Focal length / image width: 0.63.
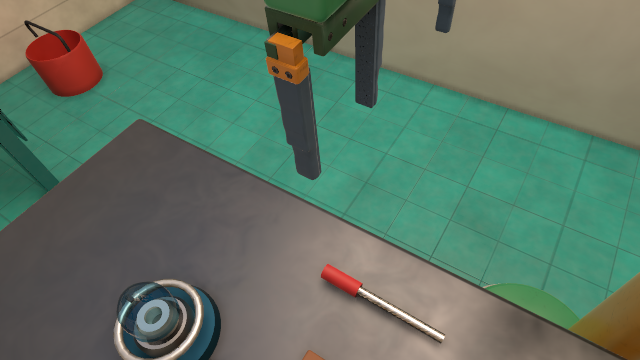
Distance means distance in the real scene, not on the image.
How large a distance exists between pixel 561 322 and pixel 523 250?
1.256ft

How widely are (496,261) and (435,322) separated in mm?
1069

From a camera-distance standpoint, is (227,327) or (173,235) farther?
(173,235)

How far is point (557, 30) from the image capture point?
5.056 ft

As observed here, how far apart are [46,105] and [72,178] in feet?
5.981

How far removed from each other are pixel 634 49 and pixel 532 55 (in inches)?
13.03

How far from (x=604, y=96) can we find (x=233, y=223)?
1662 millimetres

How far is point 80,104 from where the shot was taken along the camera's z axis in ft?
6.936

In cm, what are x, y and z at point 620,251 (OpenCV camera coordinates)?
(104.7, 24.9, 142.7)

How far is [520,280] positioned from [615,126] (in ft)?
2.702

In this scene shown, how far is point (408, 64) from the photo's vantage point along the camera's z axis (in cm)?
202.8

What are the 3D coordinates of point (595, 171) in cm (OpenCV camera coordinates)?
(110.4, -3.4, 164.2)

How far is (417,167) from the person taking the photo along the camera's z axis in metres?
1.714

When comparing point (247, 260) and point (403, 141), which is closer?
point (247, 260)

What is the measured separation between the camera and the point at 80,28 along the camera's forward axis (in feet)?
8.269

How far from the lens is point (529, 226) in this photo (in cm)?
151.0

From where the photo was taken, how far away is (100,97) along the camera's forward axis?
213.8 cm

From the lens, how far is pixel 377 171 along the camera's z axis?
1.715 metres

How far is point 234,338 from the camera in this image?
1.610ft

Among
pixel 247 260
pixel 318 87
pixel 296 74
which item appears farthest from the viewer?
pixel 318 87

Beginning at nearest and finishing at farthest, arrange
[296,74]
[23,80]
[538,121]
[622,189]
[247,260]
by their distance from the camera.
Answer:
[296,74] < [247,260] < [622,189] < [538,121] < [23,80]

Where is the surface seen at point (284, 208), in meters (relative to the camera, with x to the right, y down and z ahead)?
(-0.052, 0.042, 0.601)

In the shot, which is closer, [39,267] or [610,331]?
[39,267]
